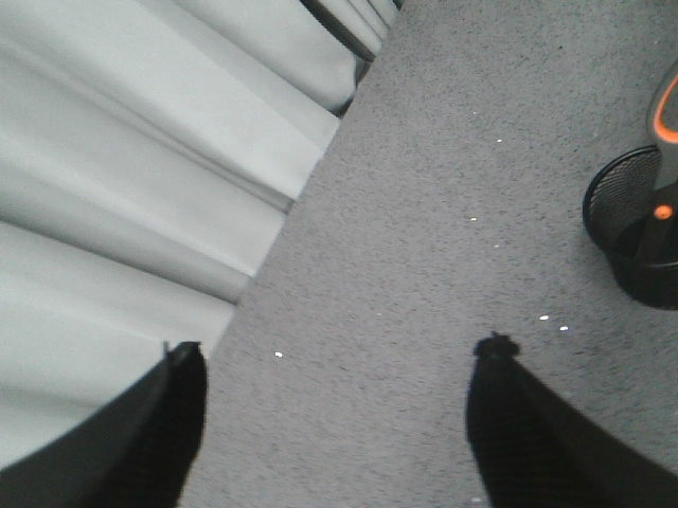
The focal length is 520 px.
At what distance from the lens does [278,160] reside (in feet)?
2.062

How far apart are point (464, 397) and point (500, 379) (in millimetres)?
377

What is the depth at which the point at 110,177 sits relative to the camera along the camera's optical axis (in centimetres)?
48.1

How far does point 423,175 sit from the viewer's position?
57.4 cm

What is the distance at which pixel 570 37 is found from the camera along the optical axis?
0.548 m

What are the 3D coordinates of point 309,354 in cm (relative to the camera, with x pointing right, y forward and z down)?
(-3.2, 55.1, 12.8)

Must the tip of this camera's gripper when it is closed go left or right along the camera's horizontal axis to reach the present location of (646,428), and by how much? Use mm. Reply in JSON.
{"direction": "right", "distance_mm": 215}

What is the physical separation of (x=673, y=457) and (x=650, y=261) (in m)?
0.136

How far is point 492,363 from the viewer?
10.2 centimetres

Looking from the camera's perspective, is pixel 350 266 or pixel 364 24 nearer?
pixel 350 266

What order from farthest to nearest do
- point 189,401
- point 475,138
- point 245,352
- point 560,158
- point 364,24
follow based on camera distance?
point 364,24, point 245,352, point 475,138, point 560,158, point 189,401

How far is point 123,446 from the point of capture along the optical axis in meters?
0.073

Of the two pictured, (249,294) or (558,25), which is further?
(249,294)

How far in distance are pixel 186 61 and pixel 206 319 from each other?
283 millimetres

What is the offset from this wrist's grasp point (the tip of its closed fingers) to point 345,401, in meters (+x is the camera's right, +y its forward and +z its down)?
(0.006, 0.388, 0.130)

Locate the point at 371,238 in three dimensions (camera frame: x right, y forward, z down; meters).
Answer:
(0.035, 0.574, 0.006)

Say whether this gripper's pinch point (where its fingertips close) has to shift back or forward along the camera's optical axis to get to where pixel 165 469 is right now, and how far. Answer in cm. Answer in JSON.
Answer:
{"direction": "back", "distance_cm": 2.7}

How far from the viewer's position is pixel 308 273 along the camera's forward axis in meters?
0.600

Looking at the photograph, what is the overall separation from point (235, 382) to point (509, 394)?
537 millimetres

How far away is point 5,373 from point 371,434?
333 mm

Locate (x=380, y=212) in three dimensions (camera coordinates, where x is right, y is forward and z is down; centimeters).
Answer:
(4.6, 58.3, -2.3)

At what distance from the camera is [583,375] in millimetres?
405

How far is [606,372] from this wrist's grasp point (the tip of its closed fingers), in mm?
353

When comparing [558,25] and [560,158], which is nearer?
[560,158]

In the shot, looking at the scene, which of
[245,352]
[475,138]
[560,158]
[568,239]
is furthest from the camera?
[245,352]

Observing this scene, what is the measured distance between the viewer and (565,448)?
0.245ft

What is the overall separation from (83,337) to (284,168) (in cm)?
28.7
